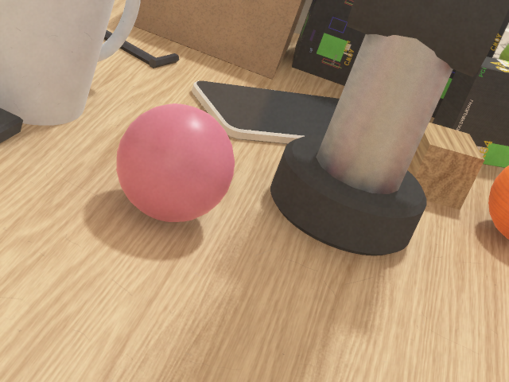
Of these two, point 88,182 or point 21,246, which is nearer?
point 21,246

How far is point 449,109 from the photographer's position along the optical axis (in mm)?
801

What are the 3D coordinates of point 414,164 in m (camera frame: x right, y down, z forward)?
(0.115, -0.019, 0.718)

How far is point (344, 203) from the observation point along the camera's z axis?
1.960ft

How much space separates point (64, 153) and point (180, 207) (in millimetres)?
100

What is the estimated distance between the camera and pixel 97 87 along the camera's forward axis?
705 mm

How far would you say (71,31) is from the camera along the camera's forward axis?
0.60m

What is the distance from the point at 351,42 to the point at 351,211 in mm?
298

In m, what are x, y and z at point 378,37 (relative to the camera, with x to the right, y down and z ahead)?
(0.072, -0.089, 0.583)

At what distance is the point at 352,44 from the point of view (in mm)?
861

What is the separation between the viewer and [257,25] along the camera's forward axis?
2.676ft

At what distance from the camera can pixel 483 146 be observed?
2.669 feet

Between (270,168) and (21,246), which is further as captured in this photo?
(270,168)

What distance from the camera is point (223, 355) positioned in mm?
483

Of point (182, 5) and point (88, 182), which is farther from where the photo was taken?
point (182, 5)

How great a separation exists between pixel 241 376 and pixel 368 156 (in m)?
0.18

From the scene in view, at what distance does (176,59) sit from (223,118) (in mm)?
104
